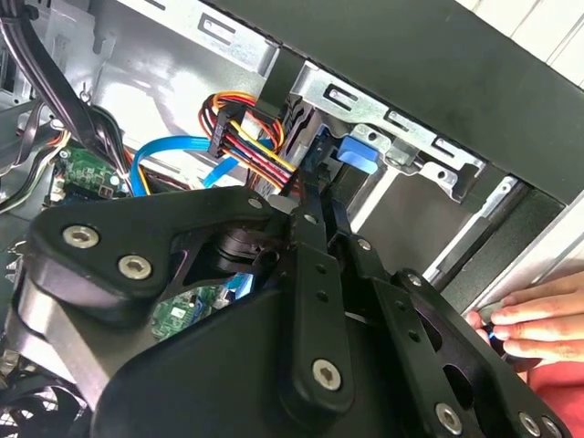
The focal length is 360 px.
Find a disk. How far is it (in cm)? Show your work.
Location: (357, 150)
Edge pixels: (339, 146), (376, 163)
Apparent size = √((376 - 339)² + (163 - 146)²) = 41 px
Real size ≈ 1.6 cm
Distance = focal length × real size / apparent size = 360 × 1.6 / 41 = 14.0 cm
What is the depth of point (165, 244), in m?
0.078
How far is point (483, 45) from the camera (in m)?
0.118
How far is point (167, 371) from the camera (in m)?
0.058
